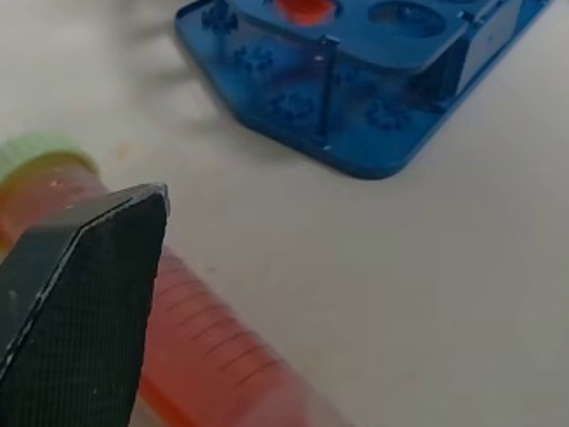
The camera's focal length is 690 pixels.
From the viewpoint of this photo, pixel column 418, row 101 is 0.265 m away.
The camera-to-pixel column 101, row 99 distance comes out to 0.256 m.
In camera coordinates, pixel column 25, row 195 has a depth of 0.189 m.
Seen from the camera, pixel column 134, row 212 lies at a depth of 0.091 m.
